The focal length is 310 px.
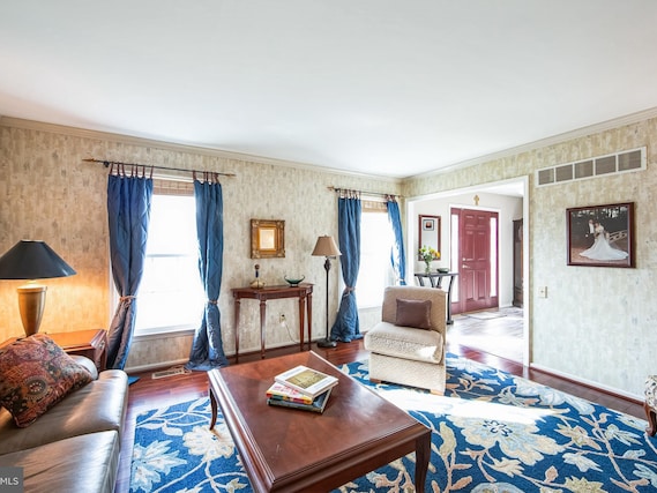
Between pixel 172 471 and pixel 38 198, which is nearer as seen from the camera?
pixel 172 471

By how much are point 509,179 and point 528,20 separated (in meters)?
2.41

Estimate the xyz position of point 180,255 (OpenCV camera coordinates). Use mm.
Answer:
(-1716, 108, 3492)

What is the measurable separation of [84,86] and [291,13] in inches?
66.4

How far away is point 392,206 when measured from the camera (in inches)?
198

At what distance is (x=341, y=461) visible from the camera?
1.33 meters

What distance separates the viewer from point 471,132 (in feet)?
10.4

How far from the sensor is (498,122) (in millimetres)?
2955

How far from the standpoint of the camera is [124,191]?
3033 millimetres

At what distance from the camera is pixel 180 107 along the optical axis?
8.26 ft

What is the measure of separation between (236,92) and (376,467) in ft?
8.21

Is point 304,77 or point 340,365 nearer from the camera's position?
point 304,77

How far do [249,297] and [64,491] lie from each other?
249cm

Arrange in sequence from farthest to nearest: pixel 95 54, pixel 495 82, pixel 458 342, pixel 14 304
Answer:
pixel 458 342, pixel 14 304, pixel 495 82, pixel 95 54

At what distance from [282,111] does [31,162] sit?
2.39m

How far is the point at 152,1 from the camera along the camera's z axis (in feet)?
4.64

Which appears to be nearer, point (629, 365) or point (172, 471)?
point (172, 471)

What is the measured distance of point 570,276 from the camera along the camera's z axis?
330cm

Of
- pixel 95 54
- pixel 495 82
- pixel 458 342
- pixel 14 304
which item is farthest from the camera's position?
pixel 458 342

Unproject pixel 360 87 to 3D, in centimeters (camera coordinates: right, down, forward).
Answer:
(23, -115, 226)

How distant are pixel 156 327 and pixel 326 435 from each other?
2681mm

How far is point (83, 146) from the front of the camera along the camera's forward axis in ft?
9.67

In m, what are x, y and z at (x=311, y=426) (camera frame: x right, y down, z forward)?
(-0.09, 0.90, 1.55)
